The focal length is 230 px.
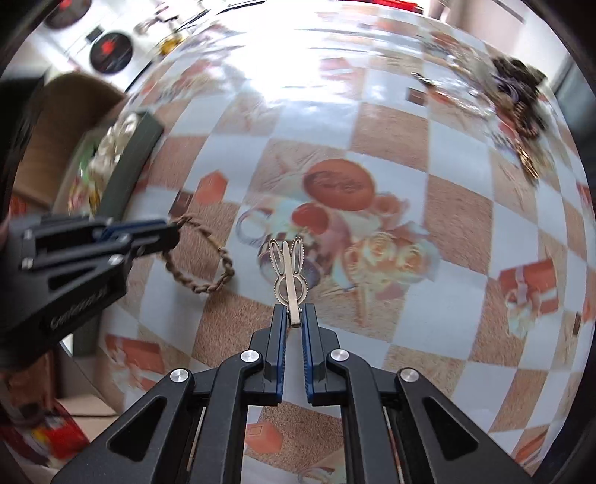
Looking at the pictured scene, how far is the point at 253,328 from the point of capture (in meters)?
0.150

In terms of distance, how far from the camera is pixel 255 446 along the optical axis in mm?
129

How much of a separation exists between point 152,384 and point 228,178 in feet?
0.647

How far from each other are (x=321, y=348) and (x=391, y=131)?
0.570ft

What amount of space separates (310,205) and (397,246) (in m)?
0.067

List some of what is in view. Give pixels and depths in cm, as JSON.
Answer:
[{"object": "metal rabbit-shaped hair clip", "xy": [288, 277], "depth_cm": 13.0}]

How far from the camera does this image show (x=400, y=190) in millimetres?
148

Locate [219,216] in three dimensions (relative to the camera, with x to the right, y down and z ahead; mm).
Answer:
(-57, -29, 172)

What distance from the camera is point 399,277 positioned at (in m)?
0.138

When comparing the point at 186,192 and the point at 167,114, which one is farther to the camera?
the point at 167,114

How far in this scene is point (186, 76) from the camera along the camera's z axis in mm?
235

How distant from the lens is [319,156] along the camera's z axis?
165 millimetres

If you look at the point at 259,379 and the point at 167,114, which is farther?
the point at 167,114

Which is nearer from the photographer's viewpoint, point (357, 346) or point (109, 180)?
point (357, 346)

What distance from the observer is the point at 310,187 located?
0.531 feet

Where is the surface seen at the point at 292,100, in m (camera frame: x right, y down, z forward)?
(0.000, -0.147, 0.183)

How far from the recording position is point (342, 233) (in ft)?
0.496

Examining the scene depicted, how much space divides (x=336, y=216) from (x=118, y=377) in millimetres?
264
